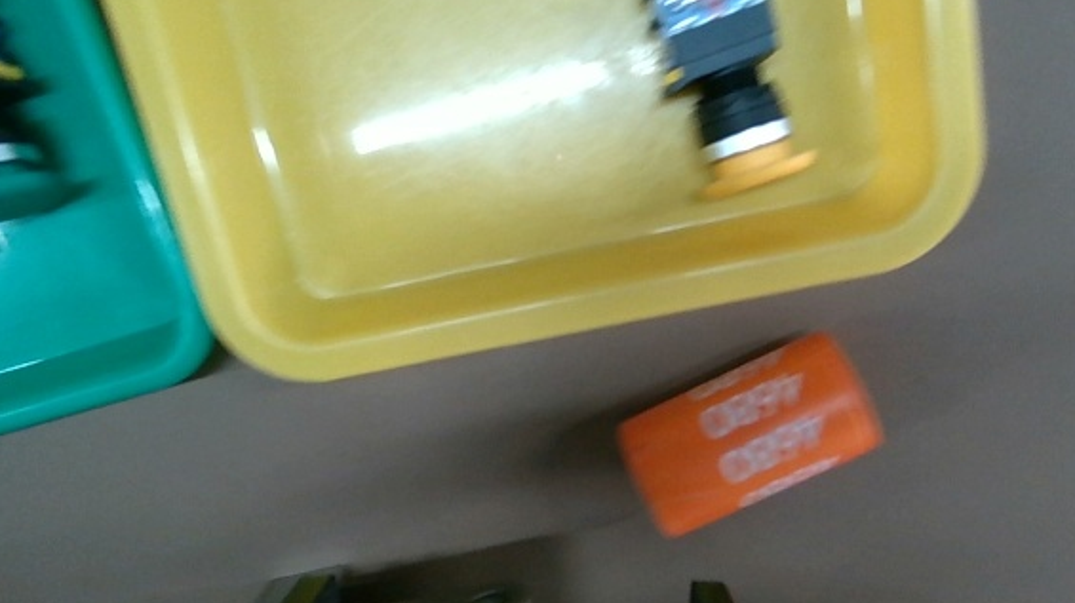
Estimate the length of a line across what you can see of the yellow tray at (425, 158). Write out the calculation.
Physical size ≈ 27.4 cm
Edges: (147, 132), (982, 132)
Apparent size = 982 - 147 = 835 px
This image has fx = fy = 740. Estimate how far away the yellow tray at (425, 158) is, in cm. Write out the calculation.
Distance from the camera = focal length × physical size / apparent size = 740 × 27.4 / 835 = 24.3 cm
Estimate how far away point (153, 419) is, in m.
0.30
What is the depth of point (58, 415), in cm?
27.2
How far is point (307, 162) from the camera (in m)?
0.27
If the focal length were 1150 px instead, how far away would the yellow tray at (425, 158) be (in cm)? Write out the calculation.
Distance from the camera = focal length × physical size / apparent size = 1150 × 27.4 / 835 = 37.7 cm
